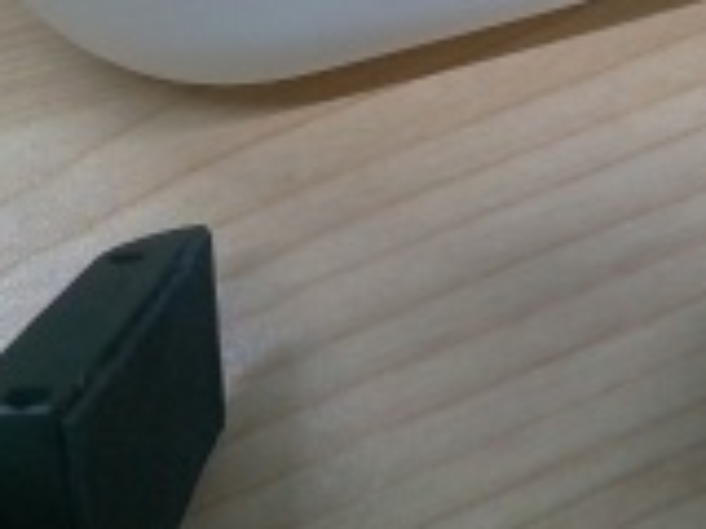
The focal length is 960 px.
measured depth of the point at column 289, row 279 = 0.116 m
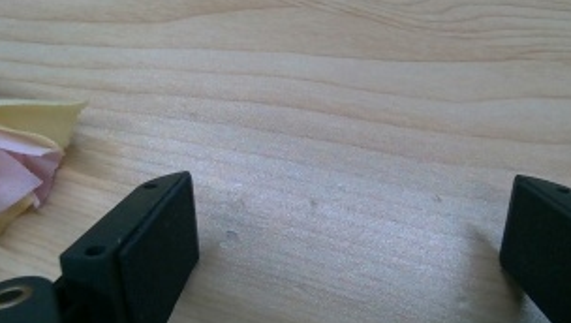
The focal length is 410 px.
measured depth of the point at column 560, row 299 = 0.069 m
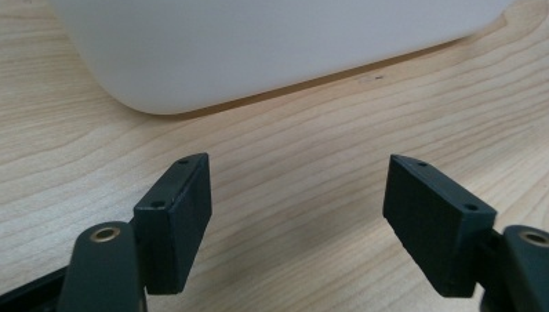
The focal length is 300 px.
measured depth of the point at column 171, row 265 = 0.070 m
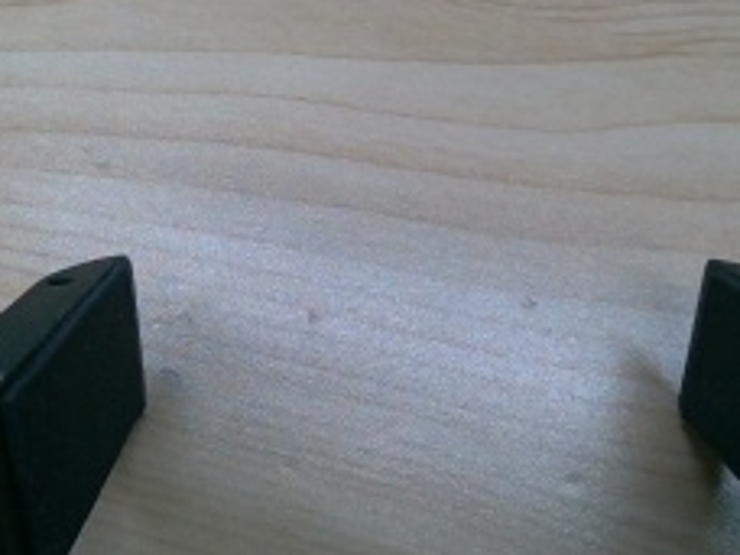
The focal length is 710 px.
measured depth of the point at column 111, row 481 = 0.095 m
